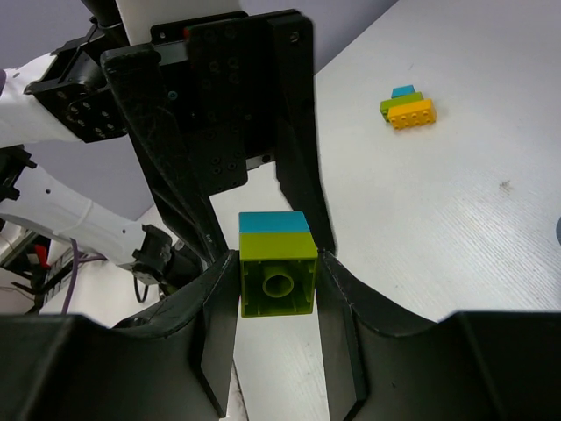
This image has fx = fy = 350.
**Tell me the distance between the camera and the spot at pixel (375, 282).**
44.8 cm.

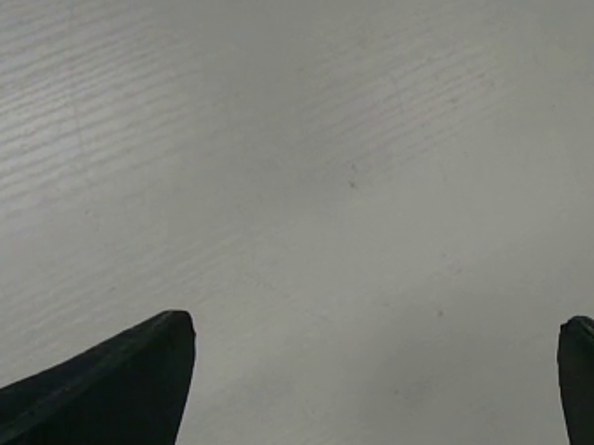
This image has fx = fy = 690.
**Tell me the distance between the camera and the spot at pixel (326, 412).**
29.4 cm.

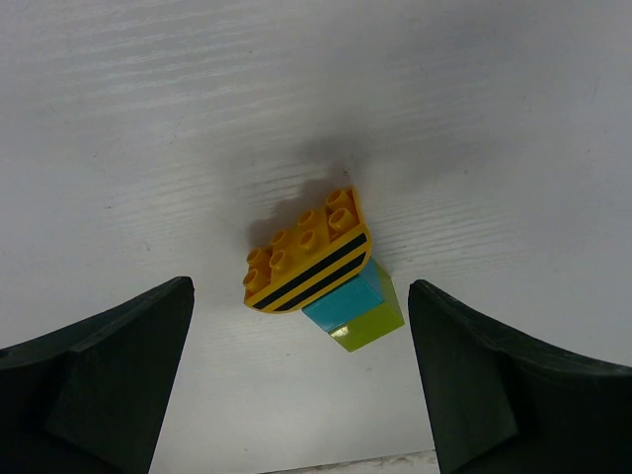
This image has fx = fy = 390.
**Tell me the distance between the camera and the spot at pixel (245, 325).**
21.7 cm.

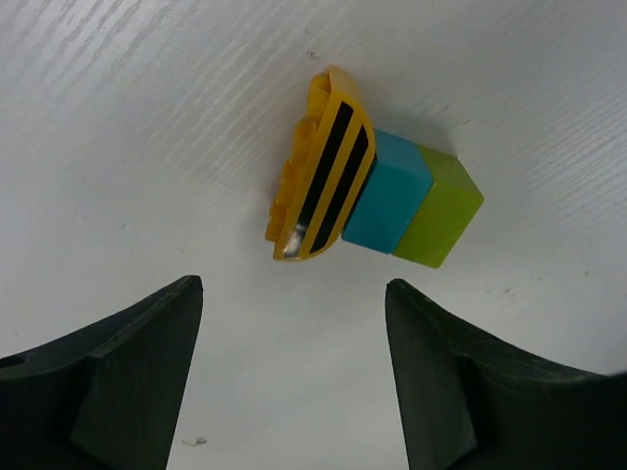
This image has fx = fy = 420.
**Tell me the distance between the camera and the spot at pixel (200, 260).**
18.9 cm.

